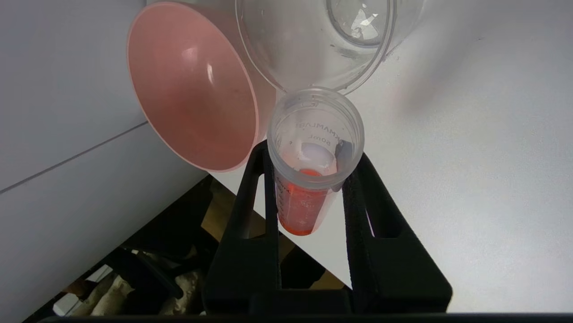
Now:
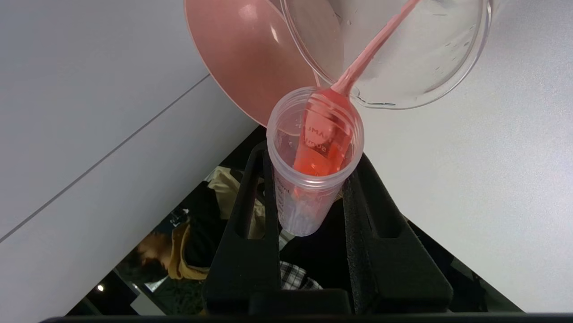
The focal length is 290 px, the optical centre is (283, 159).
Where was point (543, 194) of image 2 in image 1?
[441, 222]
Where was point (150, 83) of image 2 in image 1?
[68, 123]
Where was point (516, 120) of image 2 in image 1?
[413, 156]
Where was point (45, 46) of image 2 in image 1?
out of view
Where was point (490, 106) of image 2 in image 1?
[393, 145]
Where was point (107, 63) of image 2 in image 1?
[21, 88]
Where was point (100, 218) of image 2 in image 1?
out of view
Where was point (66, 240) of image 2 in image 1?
out of view
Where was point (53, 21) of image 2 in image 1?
out of view
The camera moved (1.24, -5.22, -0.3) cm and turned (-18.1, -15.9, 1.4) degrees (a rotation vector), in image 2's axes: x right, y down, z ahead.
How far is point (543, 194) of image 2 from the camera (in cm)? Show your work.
Same point in image 1: (441, 222)
Lens distortion: small
Corrected for the turn = (441, 222) rotated by (18.1, 15.9, -1.4) degrees = (564, 127)
Disparity in y = 127 - 194 = -67 px
Pixels from centre = 127 - 159 = -32 px
Depth = (focal length · move down - pixels from centre · move ahead) / disparity = (290 · (-5.22) - (-32) · (-0.3)) / (-67) = (-1513.8 - 9.6) / (-67) = -1523.4 / (-67) = 22.7 cm
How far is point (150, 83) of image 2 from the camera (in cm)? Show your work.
Same point in image 1: (68, 123)
Lens distortion: small
Corrected for the turn = (68, 123) rotated by (18.1, 15.9, -1.4) degrees = (160, 40)
Disparity in y = 40 - 83 = -43 px
Pixels from centre = 40 - 159 = -119 px
Depth = (focal length · move down - pixels from centre · move ahead) / disparity = (290 · (-5.22) - (-119) · (-0.3)) / (-43) = (-1513.8 - 35.7) / (-43) = -1549.5 / (-43) = 36.0 cm
